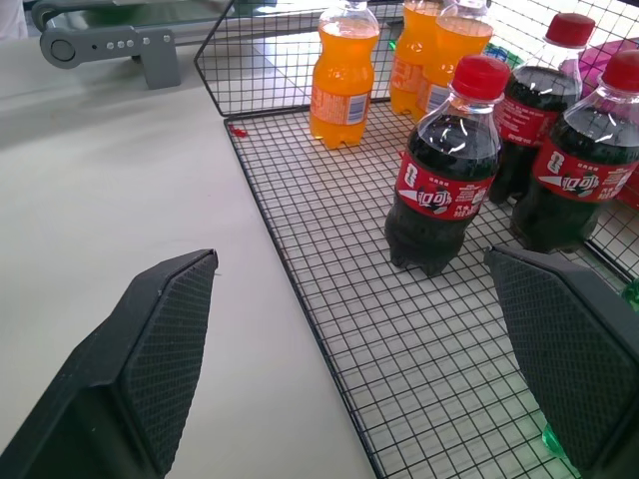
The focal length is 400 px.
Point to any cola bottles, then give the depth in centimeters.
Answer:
<441, 180>, 24.5 cm
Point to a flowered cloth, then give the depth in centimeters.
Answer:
I can't spot any flowered cloth.
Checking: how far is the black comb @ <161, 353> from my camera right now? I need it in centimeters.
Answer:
I can't tell, because I don't see any black comb.
